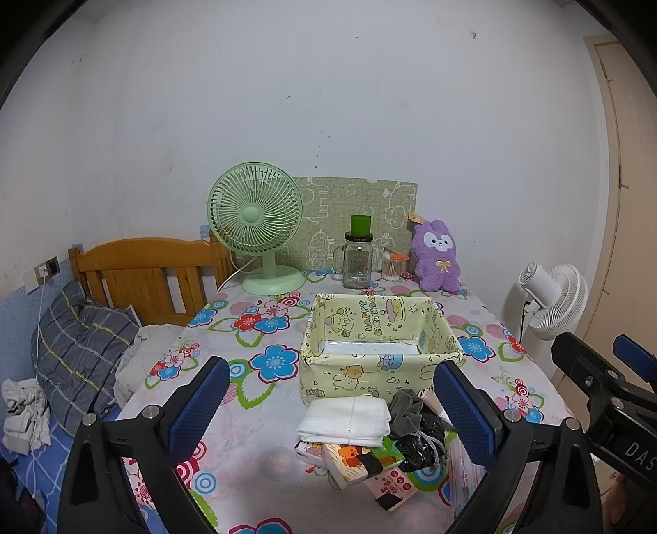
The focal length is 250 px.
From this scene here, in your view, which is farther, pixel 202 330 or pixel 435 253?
pixel 435 253

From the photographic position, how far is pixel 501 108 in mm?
542

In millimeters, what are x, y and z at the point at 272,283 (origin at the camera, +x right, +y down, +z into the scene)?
(-151, -10, 637)

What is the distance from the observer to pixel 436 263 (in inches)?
24.96

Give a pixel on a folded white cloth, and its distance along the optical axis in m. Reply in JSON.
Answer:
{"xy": [345, 417], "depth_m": 0.226}

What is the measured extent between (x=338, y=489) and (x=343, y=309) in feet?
0.877

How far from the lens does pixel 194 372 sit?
14.00 inches

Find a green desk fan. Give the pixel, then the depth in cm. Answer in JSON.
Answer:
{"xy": [257, 225], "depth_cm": 50.5}

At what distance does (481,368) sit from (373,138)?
637 mm

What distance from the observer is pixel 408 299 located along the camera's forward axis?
1.298 feet

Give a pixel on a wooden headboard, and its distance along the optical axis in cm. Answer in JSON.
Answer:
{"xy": [148, 275], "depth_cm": 76.2}

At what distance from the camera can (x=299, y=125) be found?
611 millimetres

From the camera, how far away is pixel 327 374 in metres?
0.273

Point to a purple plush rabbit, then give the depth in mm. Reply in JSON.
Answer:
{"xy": [436, 255], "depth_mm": 640}

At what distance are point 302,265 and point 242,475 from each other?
638 millimetres

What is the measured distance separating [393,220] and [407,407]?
23.30 inches

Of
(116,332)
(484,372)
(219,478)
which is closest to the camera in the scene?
(219,478)

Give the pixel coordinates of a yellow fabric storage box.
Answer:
[380,349]

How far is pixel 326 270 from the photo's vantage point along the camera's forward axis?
2.551ft

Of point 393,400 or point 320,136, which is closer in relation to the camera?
point 393,400

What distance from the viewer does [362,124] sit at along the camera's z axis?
60.9cm

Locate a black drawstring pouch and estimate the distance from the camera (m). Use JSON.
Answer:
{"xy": [423, 446], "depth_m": 0.221}

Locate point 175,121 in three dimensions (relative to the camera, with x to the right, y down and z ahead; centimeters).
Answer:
(-50.6, -54.1, 57.5)
